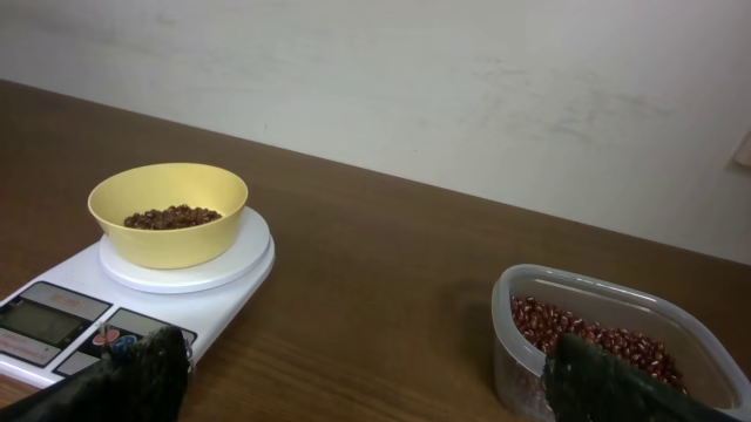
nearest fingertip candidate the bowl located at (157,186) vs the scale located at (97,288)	the scale
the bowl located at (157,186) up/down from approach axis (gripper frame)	5.8 cm down
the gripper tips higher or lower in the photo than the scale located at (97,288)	lower
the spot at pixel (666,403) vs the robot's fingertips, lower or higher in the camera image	lower
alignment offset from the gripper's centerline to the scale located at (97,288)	21.6 cm to the left; 10.7 cm down
